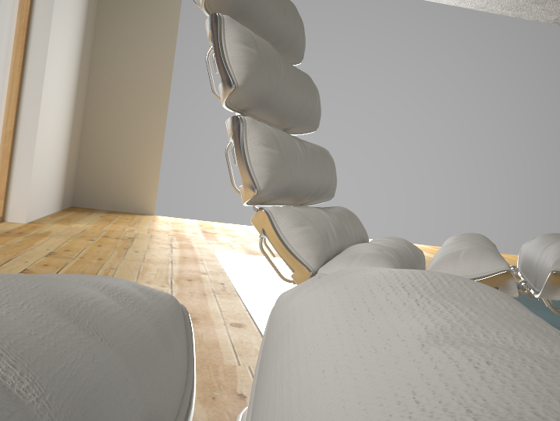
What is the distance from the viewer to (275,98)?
1.18m

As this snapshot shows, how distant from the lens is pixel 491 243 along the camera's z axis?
1.27 metres

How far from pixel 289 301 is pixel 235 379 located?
121cm

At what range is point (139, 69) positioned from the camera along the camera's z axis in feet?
21.0

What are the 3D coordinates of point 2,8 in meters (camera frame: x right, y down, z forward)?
(-1.46, -1.07, 3.69)

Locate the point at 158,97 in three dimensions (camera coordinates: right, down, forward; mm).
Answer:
(-1127, -1054, 6455)

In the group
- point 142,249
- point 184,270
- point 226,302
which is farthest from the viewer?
point 142,249

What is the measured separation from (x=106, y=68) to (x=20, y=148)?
7.48 ft

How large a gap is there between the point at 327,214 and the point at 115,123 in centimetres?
552

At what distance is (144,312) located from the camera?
324 mm

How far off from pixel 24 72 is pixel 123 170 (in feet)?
7.34

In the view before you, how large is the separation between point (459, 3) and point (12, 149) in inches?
180

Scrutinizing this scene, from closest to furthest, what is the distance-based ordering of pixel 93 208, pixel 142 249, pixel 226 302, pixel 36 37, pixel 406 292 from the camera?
1. pixel 406 292
2. pixel 226 302
3. pixel 142 249
4. pixel 36 37
5. pixel 93 208

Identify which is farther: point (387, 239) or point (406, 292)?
point (387, 239)

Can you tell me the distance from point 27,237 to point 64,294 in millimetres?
3547

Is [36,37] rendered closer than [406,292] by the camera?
No

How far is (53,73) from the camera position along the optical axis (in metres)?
4.57

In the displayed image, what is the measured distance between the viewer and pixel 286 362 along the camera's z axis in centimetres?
23

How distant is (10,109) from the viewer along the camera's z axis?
13.7ft

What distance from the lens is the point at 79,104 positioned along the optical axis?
599 centimetres

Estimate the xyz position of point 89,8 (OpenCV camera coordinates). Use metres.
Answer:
(-1.60, -1.69, 5.82)

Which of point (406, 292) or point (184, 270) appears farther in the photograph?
point (184, 270)

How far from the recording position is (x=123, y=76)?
21.0 feet
